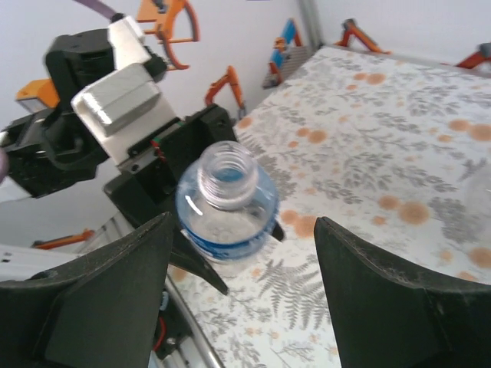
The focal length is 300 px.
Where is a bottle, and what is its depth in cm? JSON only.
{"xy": [227, 199], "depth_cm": 15.9}
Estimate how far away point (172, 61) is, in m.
0.704
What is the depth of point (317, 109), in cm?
71.6
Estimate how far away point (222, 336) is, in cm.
48.9
